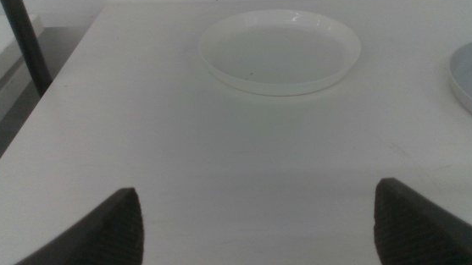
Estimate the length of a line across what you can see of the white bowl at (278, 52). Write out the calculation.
True span: about 18.1 cm
Edges: (200, 52), (359, 52)
Span in pixels = 359 - 200 = 159 px
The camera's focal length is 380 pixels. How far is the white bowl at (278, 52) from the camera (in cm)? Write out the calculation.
Distance = focal length * true span / span in pixels = 380 * 18.1 / 159 = 43.3 cm
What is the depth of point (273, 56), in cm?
45.3
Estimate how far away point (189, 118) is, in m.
0.363
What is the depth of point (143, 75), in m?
0.426
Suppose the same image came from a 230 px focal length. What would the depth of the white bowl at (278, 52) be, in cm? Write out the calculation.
Distance = focal length * true span / span in pixels = 230 * 18.1 / 159 = 26.2 cm
